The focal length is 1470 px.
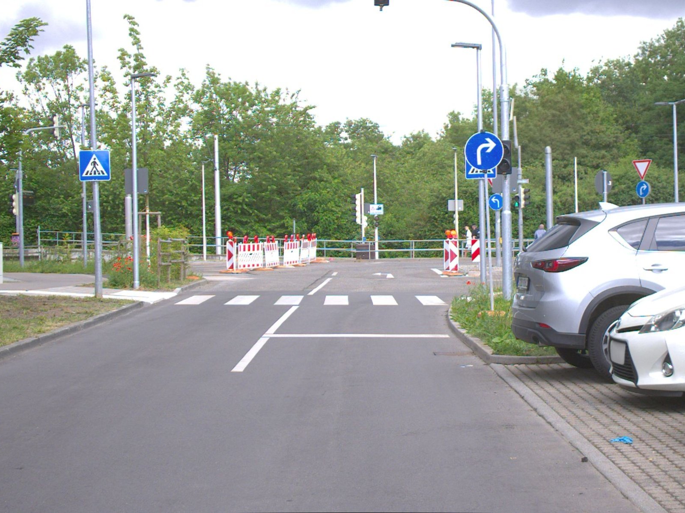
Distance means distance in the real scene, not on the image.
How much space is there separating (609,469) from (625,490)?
66cm

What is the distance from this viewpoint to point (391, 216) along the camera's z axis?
72496 millimetres

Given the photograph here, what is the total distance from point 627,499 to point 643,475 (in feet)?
2.32

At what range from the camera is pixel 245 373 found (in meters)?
15.7

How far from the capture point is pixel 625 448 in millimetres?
9947

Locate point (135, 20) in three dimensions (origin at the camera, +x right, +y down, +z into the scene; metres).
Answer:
(-5.57, -6.33, 39.57)

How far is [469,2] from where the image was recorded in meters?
25.9

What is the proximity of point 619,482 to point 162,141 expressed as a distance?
31.2m

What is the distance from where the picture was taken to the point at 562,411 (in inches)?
477

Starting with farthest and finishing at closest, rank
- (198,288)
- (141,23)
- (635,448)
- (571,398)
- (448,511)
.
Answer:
(141,23) → (198,288) → (571,398) → (635,448) → (448,511)

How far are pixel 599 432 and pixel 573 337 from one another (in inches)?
113

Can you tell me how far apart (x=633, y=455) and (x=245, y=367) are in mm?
7241

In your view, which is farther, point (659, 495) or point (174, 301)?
point (174, 301)

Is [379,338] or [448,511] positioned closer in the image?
[448,511]

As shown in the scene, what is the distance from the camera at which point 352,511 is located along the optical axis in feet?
26.2

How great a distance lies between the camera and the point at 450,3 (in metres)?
25.9

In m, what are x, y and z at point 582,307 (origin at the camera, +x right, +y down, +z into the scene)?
(2.23, 0.47, 13.58)

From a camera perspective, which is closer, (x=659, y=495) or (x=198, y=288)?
(x=659, y=495)

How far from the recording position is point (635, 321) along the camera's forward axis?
11.9m

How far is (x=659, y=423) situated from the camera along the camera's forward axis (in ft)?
36.7

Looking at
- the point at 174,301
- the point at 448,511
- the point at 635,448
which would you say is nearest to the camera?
the point at 448,511

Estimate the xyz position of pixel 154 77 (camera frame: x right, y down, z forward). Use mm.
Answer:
(-5100, -4843, 39842)

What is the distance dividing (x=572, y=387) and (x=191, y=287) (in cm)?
2330
